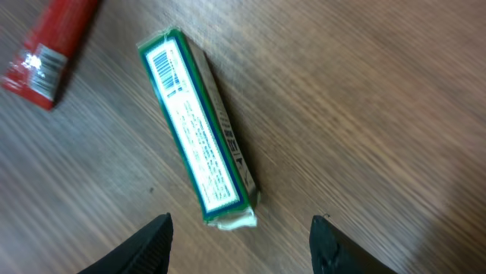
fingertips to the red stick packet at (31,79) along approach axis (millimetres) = 94
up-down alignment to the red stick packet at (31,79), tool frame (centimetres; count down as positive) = -4
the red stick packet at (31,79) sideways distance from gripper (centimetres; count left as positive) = 14
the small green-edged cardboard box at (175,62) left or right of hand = left
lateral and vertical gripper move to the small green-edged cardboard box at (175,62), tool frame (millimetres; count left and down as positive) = (32, -54)
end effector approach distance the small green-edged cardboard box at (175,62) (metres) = 0.05
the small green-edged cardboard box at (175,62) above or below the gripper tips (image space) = above
